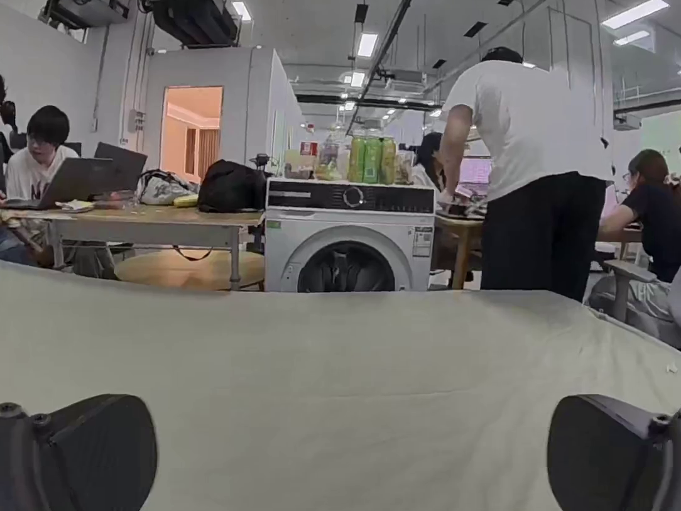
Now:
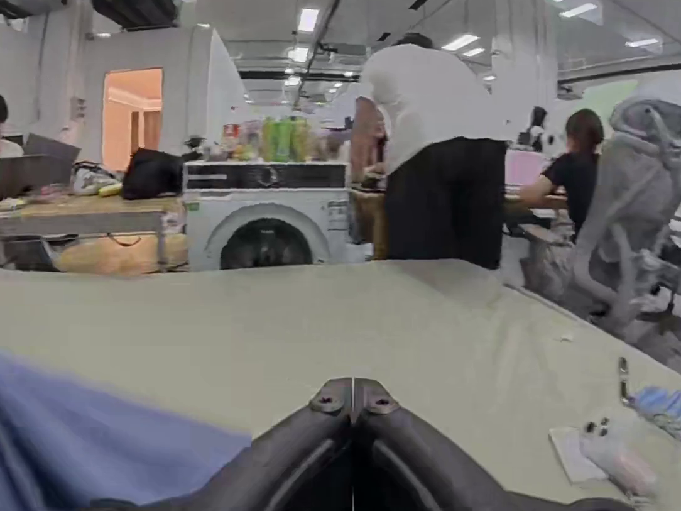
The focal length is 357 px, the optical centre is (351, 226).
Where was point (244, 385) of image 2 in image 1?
[381, 423]
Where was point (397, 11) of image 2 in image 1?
[453, 38]
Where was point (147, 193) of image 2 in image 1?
[225, 207]
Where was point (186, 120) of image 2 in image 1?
[245, 139]
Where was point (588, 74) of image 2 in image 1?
[643, 103]
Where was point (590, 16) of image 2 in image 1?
[644, 44]
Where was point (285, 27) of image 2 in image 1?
[342, 52]
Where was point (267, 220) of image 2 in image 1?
[350, 242]
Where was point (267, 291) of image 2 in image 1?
[368, 318]
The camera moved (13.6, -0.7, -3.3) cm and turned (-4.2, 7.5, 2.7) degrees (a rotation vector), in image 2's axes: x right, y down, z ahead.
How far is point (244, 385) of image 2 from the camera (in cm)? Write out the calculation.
Same point in image 1: (381, 423)
Lens distortion: too large to triangulate
Depth ≈ 43.4 cm
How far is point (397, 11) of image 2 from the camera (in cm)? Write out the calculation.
Same point in image 1: (453, 38)
Lens distortion: too large to triangulate
Depth ≈ 782.3 cm
